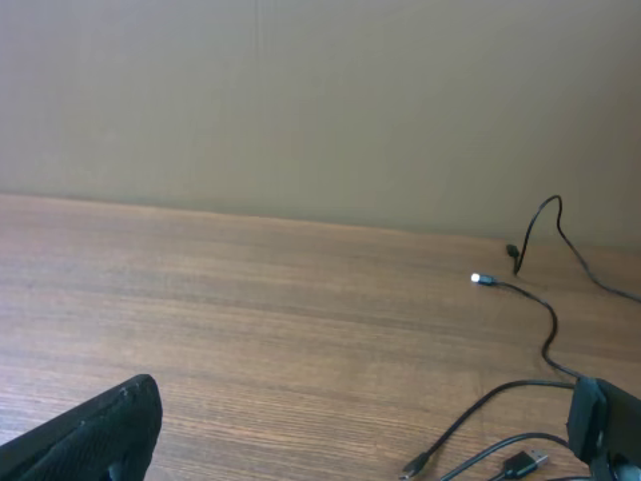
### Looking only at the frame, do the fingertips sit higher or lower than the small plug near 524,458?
In the frame, the fingertips appear higher than the small plug near 524,458.

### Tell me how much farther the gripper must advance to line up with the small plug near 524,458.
Estimated 13.1 centimetres.

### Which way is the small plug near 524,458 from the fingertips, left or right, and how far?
10.1 centimetres right, roughly.

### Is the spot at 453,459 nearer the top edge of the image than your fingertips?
No.

